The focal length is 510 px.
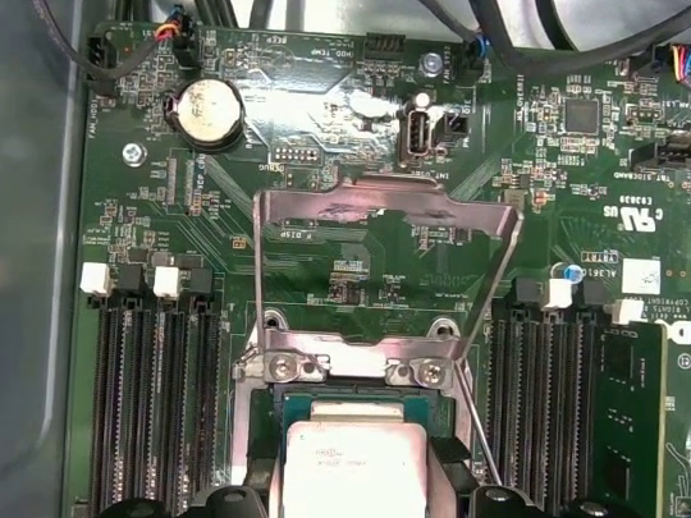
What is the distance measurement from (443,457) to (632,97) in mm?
136

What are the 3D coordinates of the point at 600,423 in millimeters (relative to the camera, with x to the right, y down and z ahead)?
(80, 52, 160)

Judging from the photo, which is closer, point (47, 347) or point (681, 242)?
point (47, 347)

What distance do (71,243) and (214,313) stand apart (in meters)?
0.051

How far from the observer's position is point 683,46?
0.158 meters

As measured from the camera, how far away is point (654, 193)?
0.174 meters

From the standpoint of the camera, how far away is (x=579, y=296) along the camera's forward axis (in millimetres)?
154

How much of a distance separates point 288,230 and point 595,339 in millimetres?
105

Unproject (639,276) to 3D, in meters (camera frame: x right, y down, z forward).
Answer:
(0.099, 0.006, 0.173)

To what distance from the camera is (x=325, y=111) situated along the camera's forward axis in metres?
0.167

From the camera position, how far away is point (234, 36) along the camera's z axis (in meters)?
0.165

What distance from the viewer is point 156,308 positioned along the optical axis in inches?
6.07

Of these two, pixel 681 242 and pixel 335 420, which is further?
pixel 681 242

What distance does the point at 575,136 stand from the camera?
6.82 inches

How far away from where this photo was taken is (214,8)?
17.5 centimetres

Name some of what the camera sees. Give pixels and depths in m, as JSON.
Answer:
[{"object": "load plate", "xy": [385, 205], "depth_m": 0.164}]

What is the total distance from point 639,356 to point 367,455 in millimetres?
83
